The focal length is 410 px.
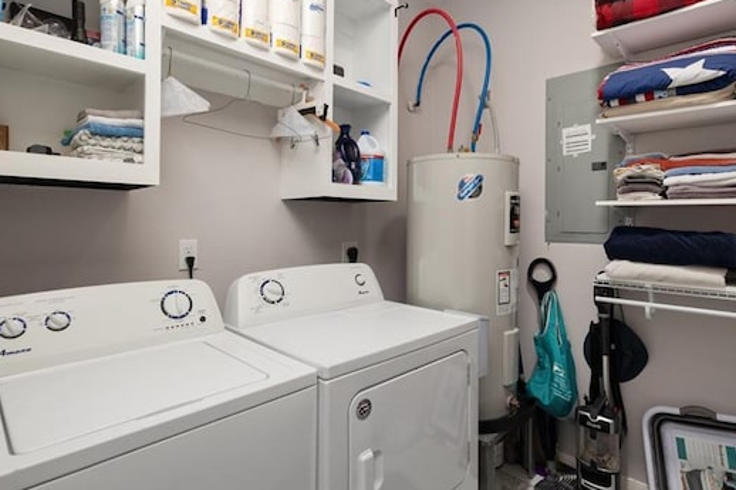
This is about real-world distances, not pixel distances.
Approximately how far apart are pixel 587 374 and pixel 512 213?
35.9 inches

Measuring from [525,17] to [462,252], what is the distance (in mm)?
1419

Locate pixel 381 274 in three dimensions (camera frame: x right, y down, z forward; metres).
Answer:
(0.08, 0.17, 2.38)

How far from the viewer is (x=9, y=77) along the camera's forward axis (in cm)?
119

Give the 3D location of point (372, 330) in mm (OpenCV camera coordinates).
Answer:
(20, 274, 1345)

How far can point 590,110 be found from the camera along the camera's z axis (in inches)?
75.8

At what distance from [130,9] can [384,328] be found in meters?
1.20

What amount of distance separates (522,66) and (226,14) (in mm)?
1596

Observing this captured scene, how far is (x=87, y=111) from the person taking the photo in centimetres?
114

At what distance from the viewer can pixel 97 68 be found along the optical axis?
1.16 meters

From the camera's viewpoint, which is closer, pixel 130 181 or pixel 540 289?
pixel 130 181

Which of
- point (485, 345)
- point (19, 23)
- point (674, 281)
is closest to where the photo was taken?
point (19, 23)

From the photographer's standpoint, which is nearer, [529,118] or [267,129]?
[267,129]

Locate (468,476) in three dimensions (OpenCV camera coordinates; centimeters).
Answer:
(36, 83, 149)

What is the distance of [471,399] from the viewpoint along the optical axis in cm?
147

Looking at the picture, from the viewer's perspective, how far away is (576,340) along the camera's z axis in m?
2.03

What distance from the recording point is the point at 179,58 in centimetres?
139

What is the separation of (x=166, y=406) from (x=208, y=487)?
17cm

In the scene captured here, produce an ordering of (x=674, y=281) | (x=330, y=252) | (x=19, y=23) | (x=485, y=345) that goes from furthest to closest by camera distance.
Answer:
(x=330, y=252)
(x=485, y=345)
(x=674, y=281)
(x=19, y=23)

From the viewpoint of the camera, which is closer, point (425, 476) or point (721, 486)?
point (425, 476)

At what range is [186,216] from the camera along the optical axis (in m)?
1.58

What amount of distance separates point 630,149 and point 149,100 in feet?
6.32

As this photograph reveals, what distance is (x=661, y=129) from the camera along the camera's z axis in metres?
1.71
